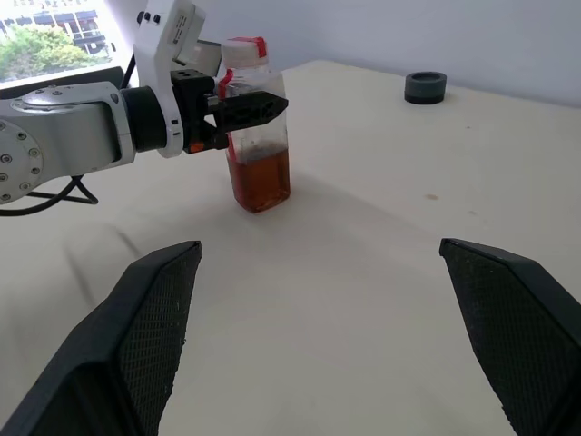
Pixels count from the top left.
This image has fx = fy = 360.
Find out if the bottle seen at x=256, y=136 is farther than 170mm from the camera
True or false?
true
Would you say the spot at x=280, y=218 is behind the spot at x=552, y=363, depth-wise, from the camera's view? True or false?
true
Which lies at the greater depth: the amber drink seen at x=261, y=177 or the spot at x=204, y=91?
amber drink seen at x=261, y=177
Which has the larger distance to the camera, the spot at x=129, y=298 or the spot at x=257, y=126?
spot at x=257, y=126
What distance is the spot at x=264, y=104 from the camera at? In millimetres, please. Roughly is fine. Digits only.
307
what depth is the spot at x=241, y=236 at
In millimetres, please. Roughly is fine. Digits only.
349
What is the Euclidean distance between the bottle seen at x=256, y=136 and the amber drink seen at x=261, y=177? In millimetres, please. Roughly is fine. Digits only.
44
